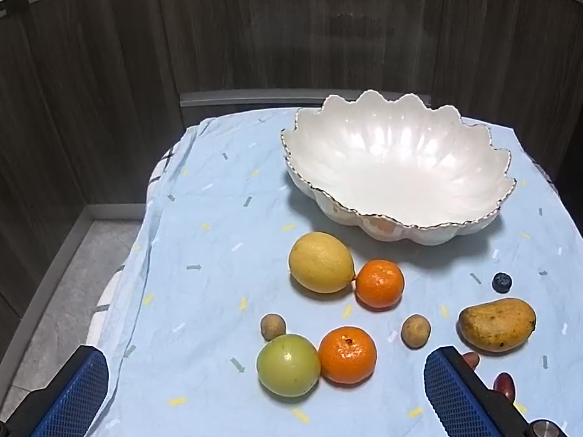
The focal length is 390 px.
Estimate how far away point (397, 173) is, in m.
0.49
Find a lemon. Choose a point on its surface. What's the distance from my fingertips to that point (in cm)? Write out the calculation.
Where the fingertips would meet: pixel (265, 341), depth ≈ 13.1 cm
Lemon: pixel (320, 262), depth ≈ 33.4 cm
Forward = object depth - fingertip depth = 33.4 - 13.1 = 20.3 cm
Right of the fingertips ≈ 4.8 cm
Down from the fingertips ≈ -1.6 cm
Distance = √(forward² + right² + down²) = √(20.3² + 4.8² + (-1.6)²) = 20.9 cm
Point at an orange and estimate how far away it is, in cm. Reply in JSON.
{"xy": [349, 352], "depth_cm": 27.9}
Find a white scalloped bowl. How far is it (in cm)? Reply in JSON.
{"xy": [401, 168], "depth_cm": 49.3}
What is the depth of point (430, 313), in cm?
33.6
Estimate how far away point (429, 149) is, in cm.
50.1
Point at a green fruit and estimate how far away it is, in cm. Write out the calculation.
Position in the image: (289, 360)
Opposite edges: (257, 365), (319, 365)
Span in the image = 319 - 257 = 62 px
Actual span ≈ 4.6 cm
Distance = focal length · actual span / span in the image = 390 · 4.6 / 62 = 28.9 cm
